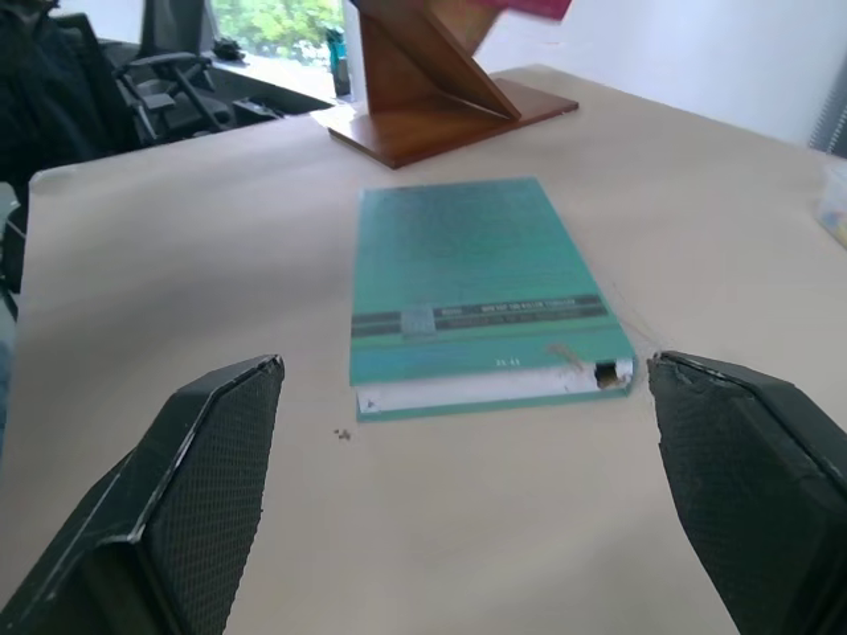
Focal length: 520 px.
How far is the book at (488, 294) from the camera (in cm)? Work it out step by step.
Physical size ≈ 16.8 cm
Edge pixels: (354, 307), (596, 285)
Apparent size = √((596 − 354)² + (307 − 285)²) = 243 px
Depth = focal length × physical size ÷ apparent size = 520 × 16.8 ÷ 243 = 36.0 cm
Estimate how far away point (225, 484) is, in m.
0.074
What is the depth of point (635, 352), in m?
0.331
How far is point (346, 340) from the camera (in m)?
0.367
